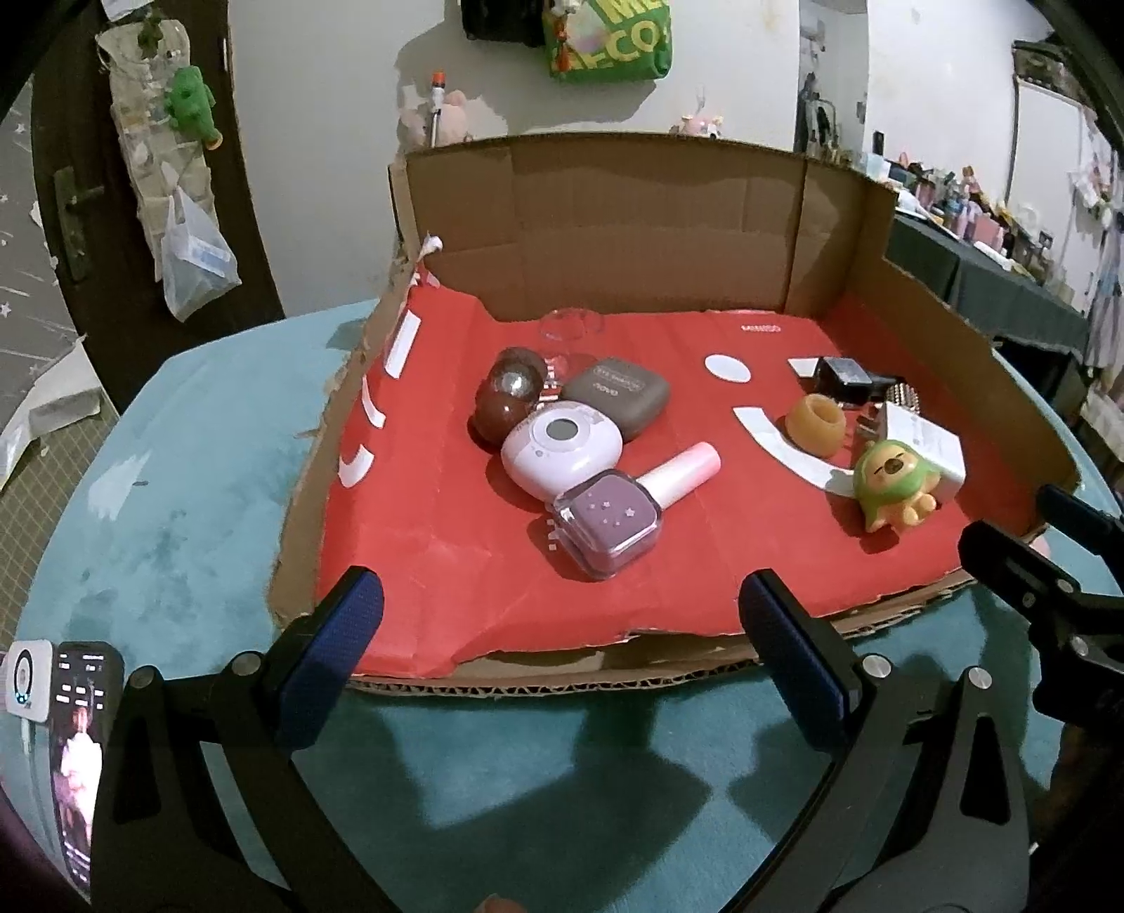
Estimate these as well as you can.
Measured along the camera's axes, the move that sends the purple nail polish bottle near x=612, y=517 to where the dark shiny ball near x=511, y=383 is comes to 4.4 cm left, 5.8 cm up and 5.6 cm forward.
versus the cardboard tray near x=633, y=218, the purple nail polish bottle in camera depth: closer
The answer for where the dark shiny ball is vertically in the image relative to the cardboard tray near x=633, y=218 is down.
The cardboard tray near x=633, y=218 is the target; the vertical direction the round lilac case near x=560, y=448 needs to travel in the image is up.
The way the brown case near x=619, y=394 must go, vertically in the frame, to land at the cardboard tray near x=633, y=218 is up.
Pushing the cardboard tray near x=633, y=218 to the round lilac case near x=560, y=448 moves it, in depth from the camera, closer
